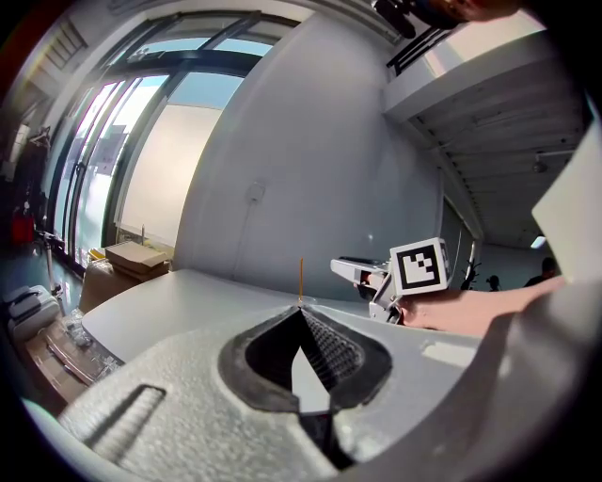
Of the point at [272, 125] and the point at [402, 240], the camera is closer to the point at [272, 125].
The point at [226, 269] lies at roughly 0.73 meters from the camera.
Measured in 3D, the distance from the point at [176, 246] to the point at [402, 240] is 1.63 meters.
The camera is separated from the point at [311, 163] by 0.82 meters.
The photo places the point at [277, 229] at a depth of 0.80 meters.
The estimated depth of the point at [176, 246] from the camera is 0.63 meters.
